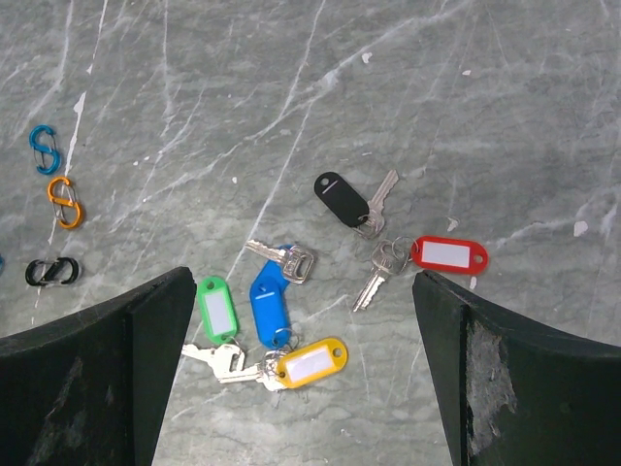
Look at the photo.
**Question:** If a caption for this image read 'the red-tagged key near [444, 254] is on the left, the blue S-shaped clip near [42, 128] is on the right', would the caption contain an error?
**Answer:** Yes

**Question:** Nudge the black-tagged key near [333, 189] a little rightward in the picture: are the blue S-shaped clip and the black-tagged key near [333, 189] then further apart or closer together?
**Answer:** Further apart

**Question:** If each object's y is its pixel distance from the top edge of the image, which is nearer zero, the blue S-shaped clip or the red-tagged key near [444, 254]?
**Answer:** The blue S-shaped clip

**Question:** Suppose someone nudged the red-tagged key near [444, 254] farther from the gripper. In the camera's view, would it shift left or right?
**Answer:** Right

